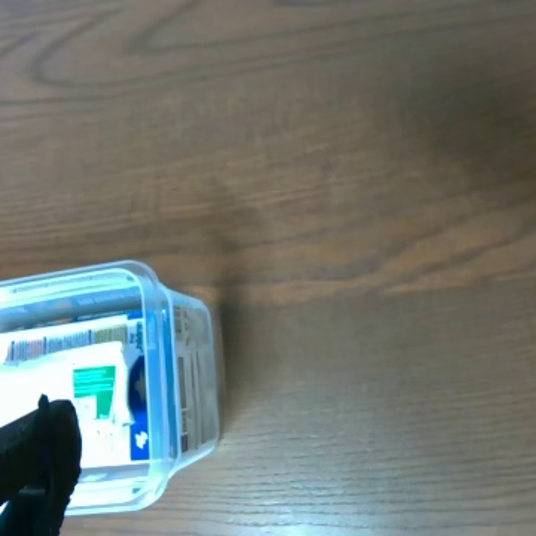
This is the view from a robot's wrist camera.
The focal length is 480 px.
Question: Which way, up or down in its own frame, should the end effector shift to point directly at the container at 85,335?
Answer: Down

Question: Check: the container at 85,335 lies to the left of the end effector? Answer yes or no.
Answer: Yes

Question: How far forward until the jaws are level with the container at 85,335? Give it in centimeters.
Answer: About 19.7 centimeters

